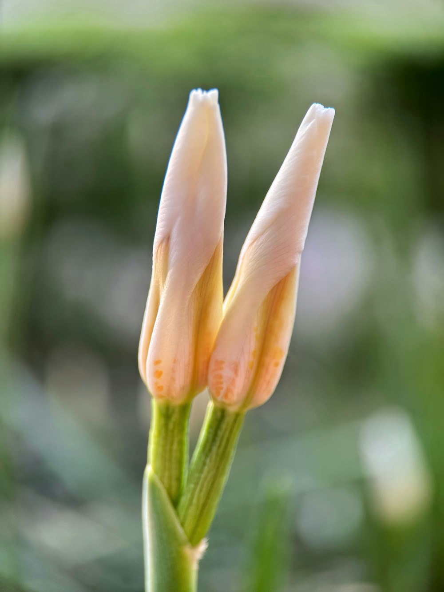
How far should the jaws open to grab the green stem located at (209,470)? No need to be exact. ~4 millimetres
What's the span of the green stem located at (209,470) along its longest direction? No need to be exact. ~13 millimetres
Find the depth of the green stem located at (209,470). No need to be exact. ~85 millimetres
